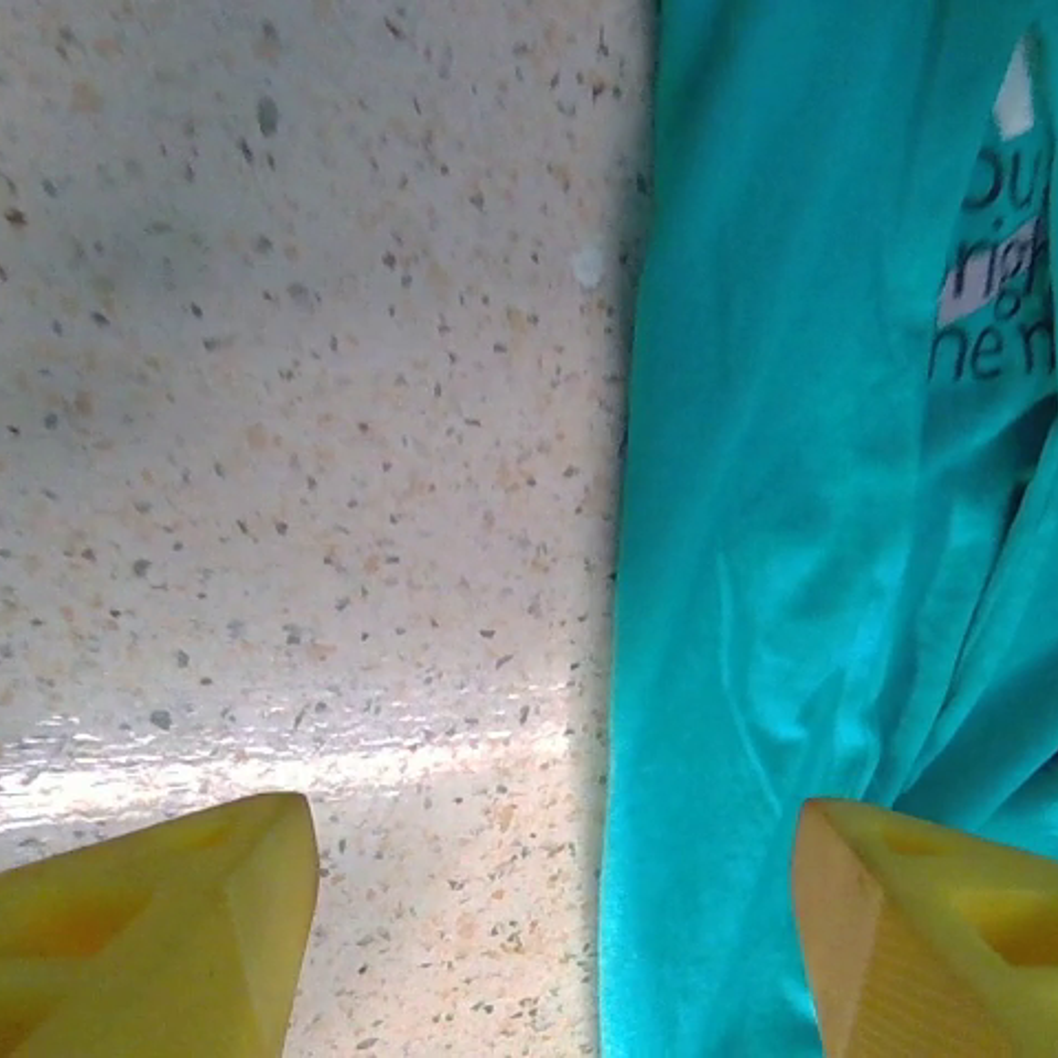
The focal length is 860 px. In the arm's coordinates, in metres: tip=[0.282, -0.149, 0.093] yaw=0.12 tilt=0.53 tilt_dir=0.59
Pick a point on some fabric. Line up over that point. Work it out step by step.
Fabric: pixel (900, 567)
Spot straight below the gripper: (353, 615)
Error right in the picture ≈ 0.133 m
Error up in the picture ≈ -0.005 m (measured parallel to the ground, though from here the point appears above the landing spot)
Picture right, in the arm's axes = (cos(yaw), sin(yaw)) = (cos(0.12), sin(0.12)) = (0.993, 0.120)
Picture up, in the arm's axes = (-sin(yaw), cos(yaw)) = (-0.120, 0.993)
Move = error right × picture right + error up × picture up = 0.133 × (0.993, 0.120) + (-0.005) × (-0.120, 0.993) = (0.133, 0.011) m
Goal = tip + move = (0.282, -0.149) + (0.133, 0.011) = (0.415, -0.138) m
Distance to move = √(0.133² + 0.011²) = 0.133 m
Lined up before the move (within 0.02 m)? 0.133 ≥ 0.02, so no
